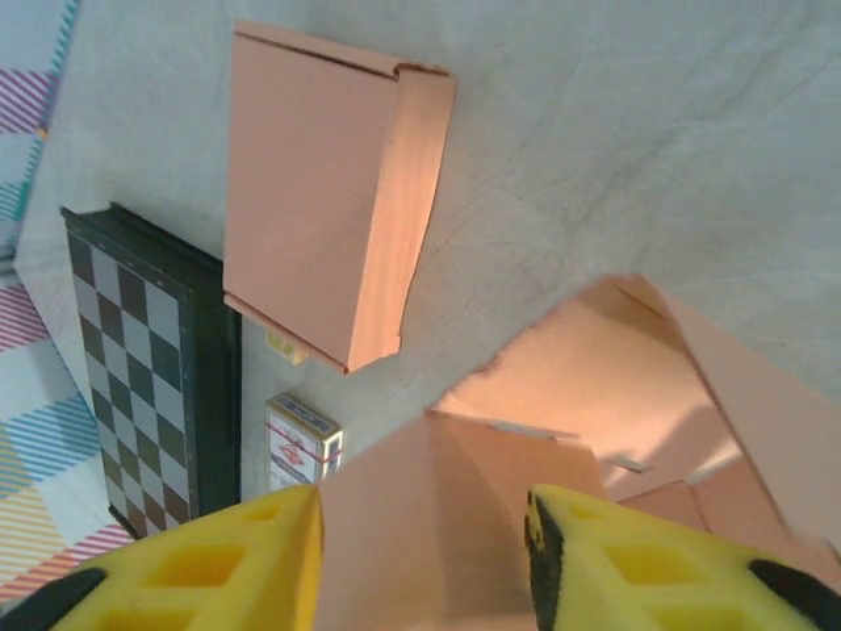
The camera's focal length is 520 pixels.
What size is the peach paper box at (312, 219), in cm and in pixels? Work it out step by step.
True size ~ 15.2 cm
Opposite edges: (288, 338), (348, 46)
Size in the image = sqrt((348 - 288)**2 + (338 - 46)**2) = 298 px
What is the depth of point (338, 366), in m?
0.273
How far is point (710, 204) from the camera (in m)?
0.188
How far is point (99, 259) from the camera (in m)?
0.408
